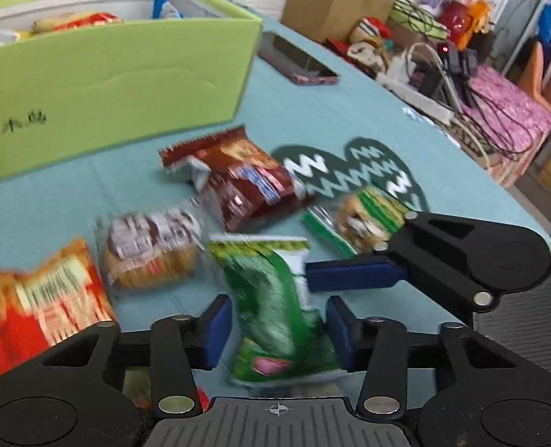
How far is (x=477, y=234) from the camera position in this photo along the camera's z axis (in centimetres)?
14.7

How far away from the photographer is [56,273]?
129mm

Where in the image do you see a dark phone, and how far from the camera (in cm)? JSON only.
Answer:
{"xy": [297, 60], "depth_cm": 40.9}

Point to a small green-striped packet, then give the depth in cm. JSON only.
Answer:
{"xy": [365, 214], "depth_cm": 22.0}

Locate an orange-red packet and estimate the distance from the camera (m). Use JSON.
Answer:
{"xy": [38, 303], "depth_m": 0.114}

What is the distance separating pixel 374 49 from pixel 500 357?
831mm

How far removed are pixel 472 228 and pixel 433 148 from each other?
0.828 ft

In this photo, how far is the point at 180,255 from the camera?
15.7 centimetres

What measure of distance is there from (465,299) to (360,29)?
0.861 metres

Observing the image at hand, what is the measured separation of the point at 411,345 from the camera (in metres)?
0.090

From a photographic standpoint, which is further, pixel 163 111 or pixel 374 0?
pixel 374 0

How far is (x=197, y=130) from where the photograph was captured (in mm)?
263

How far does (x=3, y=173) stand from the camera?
6.84 inches

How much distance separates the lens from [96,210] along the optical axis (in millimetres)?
187

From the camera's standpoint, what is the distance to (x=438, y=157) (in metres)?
0.359

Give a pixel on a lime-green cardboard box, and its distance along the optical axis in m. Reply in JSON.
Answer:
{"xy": [89, 93], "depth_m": 0.181}

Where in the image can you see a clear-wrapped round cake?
(152, 247)

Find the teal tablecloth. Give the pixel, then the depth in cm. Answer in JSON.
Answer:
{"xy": [323, 116], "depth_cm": 33.6}

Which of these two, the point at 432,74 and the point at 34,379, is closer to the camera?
the point at 34,379

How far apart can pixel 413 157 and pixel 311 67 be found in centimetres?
17.4

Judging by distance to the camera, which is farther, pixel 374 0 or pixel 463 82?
pixel 463 82

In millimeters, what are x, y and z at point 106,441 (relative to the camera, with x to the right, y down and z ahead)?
(-30, 39, 47)

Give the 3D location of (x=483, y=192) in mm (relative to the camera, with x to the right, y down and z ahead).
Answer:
(236, -35, 343)
